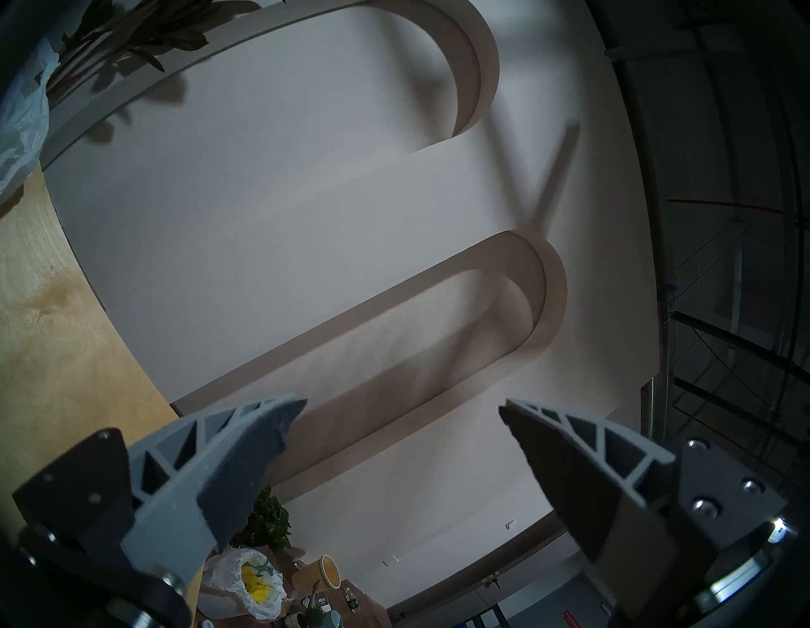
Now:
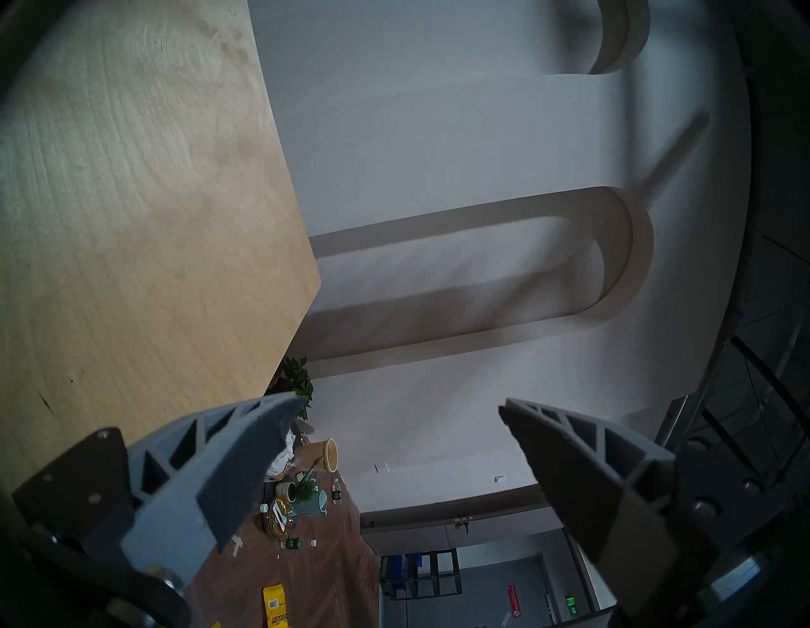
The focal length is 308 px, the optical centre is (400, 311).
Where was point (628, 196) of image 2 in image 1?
[524, 232]
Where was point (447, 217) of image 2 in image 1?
[366, 304]
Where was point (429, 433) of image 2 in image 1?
[423, 513]
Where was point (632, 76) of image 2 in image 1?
[493, 121]
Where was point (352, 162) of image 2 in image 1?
[255, 287]
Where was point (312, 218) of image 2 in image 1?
[232, 350]
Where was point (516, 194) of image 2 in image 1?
[420, 268]
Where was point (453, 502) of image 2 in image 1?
[476, 564]
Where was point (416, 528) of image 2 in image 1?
[448, 603]
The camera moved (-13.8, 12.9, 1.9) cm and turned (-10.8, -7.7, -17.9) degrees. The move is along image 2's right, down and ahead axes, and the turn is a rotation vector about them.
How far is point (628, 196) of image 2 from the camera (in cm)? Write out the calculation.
In image 1: (524, 232)
Lens distortion: too large to triangulate
Estimated depth ≈ 139.4 cm
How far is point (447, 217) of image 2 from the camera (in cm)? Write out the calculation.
In image 1: (366, 304)
Lens distortion: small
Corrected for the turn = (366, 304) rotated by (10.8, 7.7, 17.9) degrees = (420, 242)
Shift in x = 420 - 447 = -27 px
Pixels from centre = 420 - 400 = 20 px
Depth = (focal length · move right - pixels from centre · move ahead) / shift = (308 · (-13.8) - 20 · 1.9) / (-27) = (-4250.4 - 38) / (-27) = -4288.4 / (-27) = 158.8 cm
